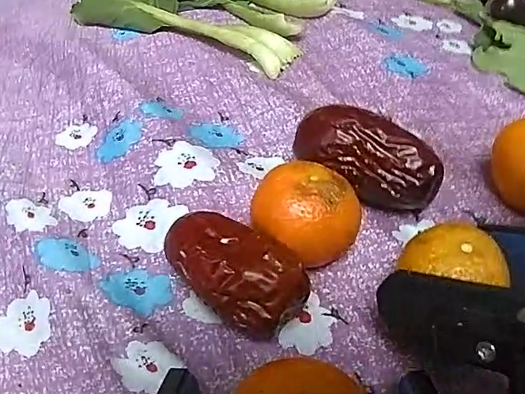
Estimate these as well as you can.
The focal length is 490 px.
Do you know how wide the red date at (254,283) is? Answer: Approximately 2.5 cm.
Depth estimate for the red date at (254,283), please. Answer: It's roughly 12.3 cm from the lens.
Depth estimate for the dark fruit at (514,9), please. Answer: Maybe 26.4 cm.
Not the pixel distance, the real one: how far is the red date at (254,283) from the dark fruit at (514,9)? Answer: I get 26.5 cm.
